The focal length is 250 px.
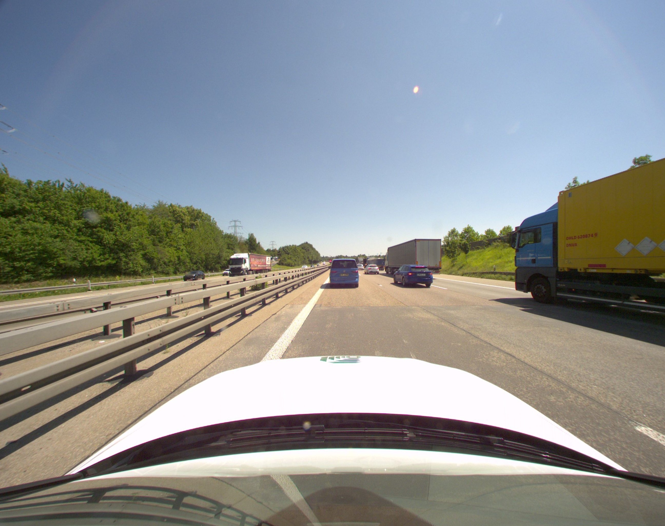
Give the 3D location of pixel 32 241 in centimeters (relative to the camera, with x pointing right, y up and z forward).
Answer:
(-2738, 183, 2237)

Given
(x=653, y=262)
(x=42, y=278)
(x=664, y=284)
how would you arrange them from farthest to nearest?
(x=42, y=278), (x=664, y=284), (x=653, y=262)

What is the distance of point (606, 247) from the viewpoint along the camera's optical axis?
23.5ft

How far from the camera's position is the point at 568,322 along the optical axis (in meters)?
6.22

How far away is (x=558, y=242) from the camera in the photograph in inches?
347

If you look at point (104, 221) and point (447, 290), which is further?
point (104, 221)

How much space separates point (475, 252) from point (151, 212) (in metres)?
71.1

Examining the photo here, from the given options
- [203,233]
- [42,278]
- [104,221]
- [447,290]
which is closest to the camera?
[447,290]

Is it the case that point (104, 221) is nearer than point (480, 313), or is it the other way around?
point (480, 313)

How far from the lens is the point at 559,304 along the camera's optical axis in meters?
9.12

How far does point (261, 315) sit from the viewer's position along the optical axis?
24.7ft

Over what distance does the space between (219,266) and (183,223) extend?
47.6 ft

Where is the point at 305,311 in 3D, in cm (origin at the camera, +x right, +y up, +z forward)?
(-102, -158, 793)

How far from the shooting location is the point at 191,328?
4.30 m

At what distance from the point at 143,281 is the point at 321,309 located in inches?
1346

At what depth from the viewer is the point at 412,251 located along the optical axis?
2545cm

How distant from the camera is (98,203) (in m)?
32.5

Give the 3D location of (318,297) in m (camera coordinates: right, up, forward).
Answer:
(-0.86, -1.63, 11.49)

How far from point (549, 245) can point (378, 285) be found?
31.6 ft

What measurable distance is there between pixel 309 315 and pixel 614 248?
28.8 feet

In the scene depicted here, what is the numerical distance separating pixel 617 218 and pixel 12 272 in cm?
3926

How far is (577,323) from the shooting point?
613 centimetres

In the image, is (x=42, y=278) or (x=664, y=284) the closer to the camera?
(x=664, y=284)
